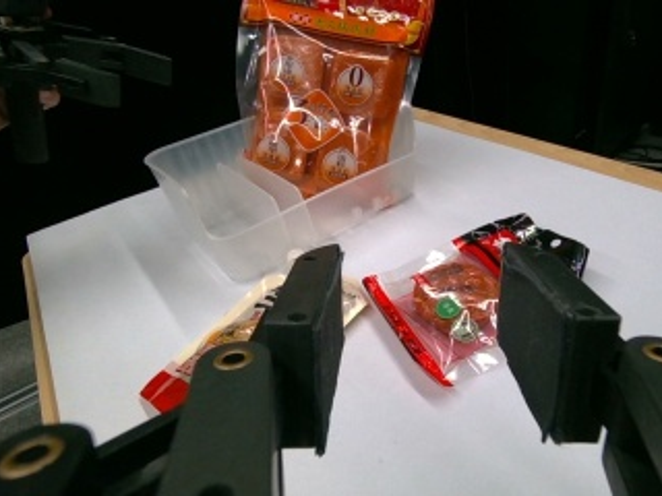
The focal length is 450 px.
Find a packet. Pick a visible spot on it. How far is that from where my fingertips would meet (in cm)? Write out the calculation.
Where the fingertips would meet: pixel (419, 274), depth ≈ 11.2 cm
Packet: pixel (327, 54), depth ≈ 43.5 cm
Ahead = object depth - fingertip depth = 43.5 - 11.2 = 32.3 cm
Right of the fingertips ≈ -6.3 cm
Down from the fingertips ≈ -19.4 cm
Distance = √(ahead² + right² + down²) = √(32.3² + (-6.3)² + (-19.4)²) = 38.2 cm
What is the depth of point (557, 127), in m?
1.674
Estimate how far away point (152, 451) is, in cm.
6.2
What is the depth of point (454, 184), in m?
0.488
